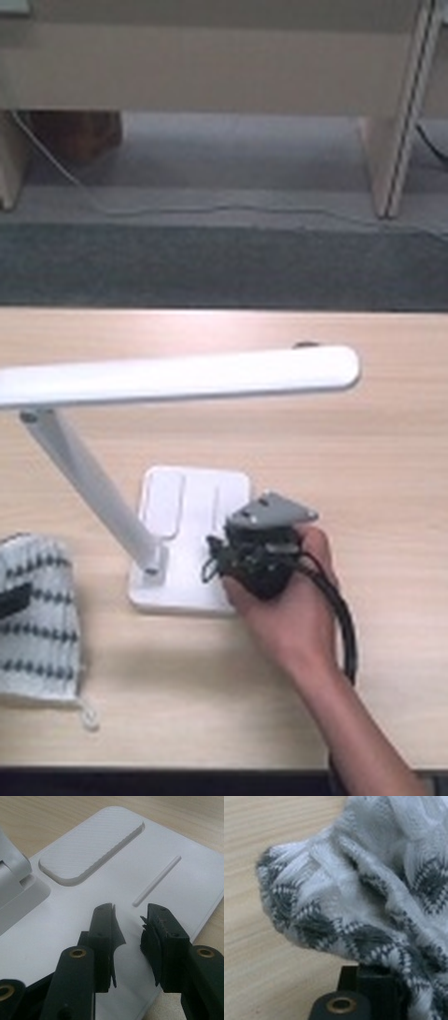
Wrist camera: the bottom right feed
depth reading for the surface at (x=386, y=998): 7.6 cm.
d_depth(the surface at (x=228, y=832), the cloth at (x=387, y=897)): 16.0 cm.
range the surface at (x=430, y=881) to the cloth at (x=387, y=897): 1.2 cm.
